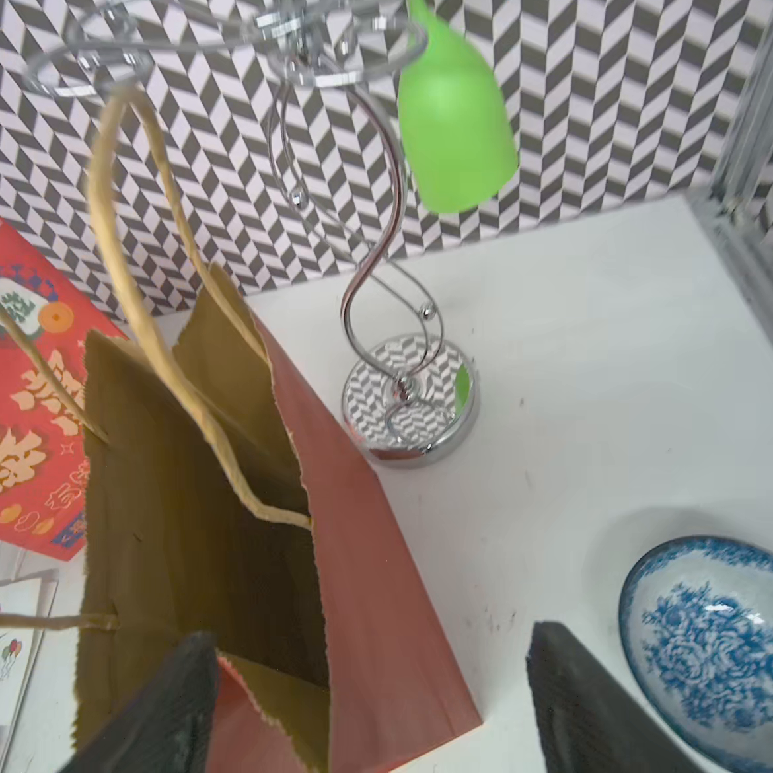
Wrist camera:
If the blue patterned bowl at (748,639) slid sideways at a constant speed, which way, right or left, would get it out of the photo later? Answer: left
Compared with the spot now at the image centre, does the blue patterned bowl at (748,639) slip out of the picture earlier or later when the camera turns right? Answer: later
